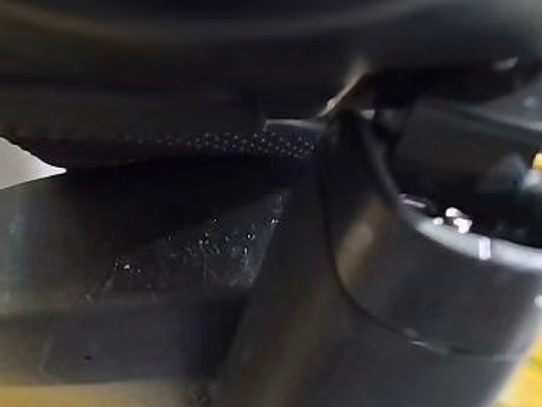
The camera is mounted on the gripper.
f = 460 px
[request] What distance separates the spot at pixel (311, 197) from the camera? Reply in plain English.
[reply] Its depth is about 6.5 cm.
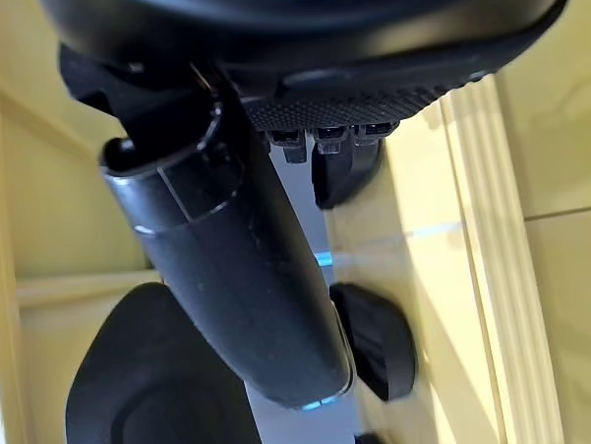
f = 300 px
[request] What distance separates the spot at pixel (236, 248) from the camera? Reply in plain English.
[reply] Its depth is about 6.0 cm.
